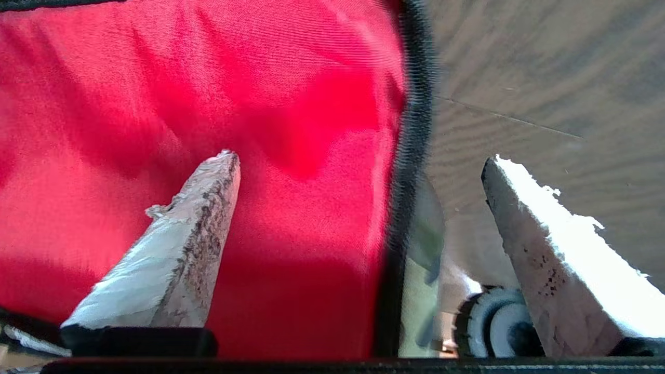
Q: Could you estimate how far point (572, 38) is from the camera? Tell me briefly.
A: 0.125m, roughly.
Q: Point (548, 180) vs point (563, 97): is the first one farther from the camera?
A: Yes.
Q: Does the camera see point (651, 52) at a greater distance than point (490, 108)?
A: No.
Q: depth from camera for point (613, 110)
Answer in a sentence.
A: That's 0.152m.
Q: What depth would a depth sensor at the camera report for point (660, 100)? Tell me briefly.
A: Roughly 0.142m from the viewpoint.
Q: Tell me the distance between point (651, 52) and point (613, 110). Tell me briefly.
A: Approximately 0.034m.
